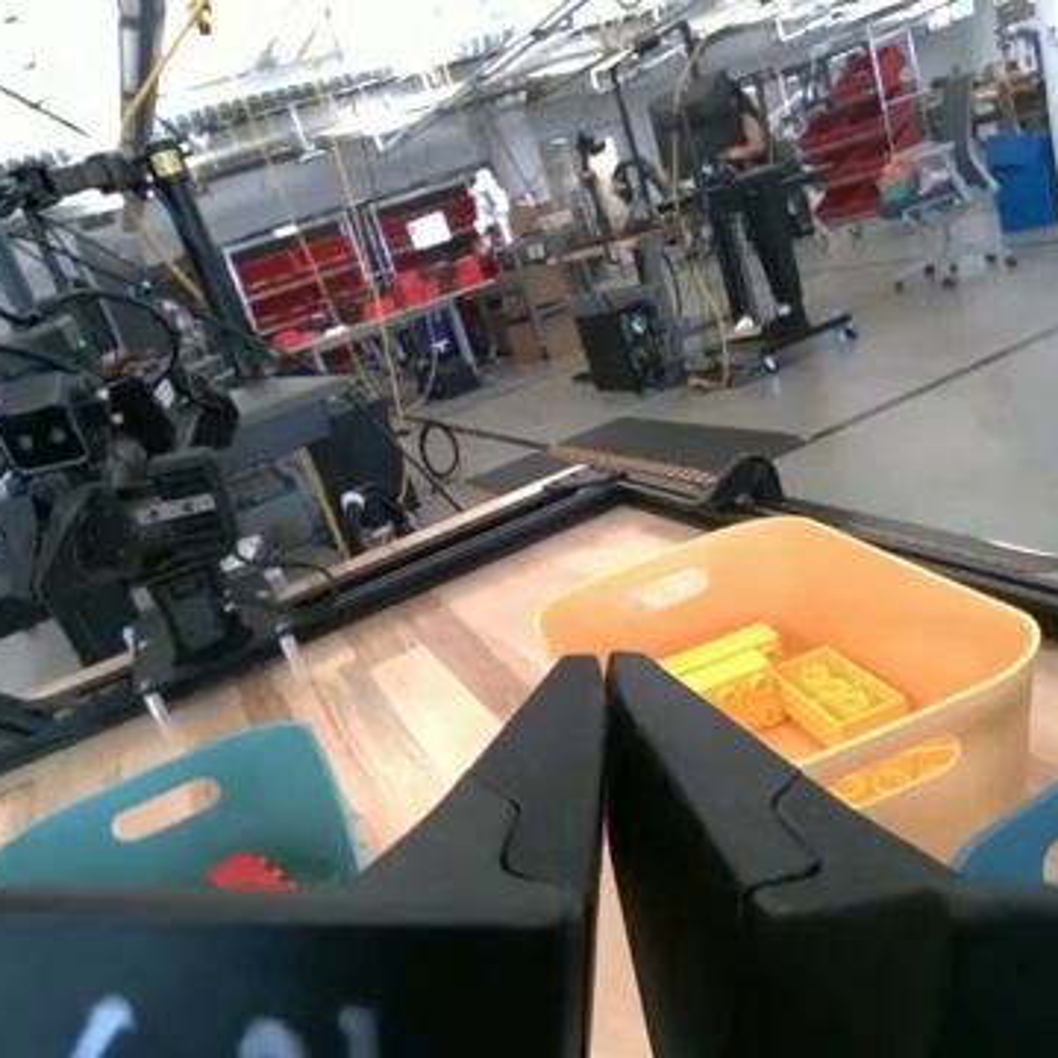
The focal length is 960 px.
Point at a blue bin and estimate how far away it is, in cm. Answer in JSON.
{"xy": [1018, 151], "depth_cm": 530.4}
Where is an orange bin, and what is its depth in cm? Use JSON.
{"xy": [927, 774], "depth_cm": 30.1}
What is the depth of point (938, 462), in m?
2.963
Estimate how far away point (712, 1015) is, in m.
0.066
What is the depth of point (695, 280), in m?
5.033
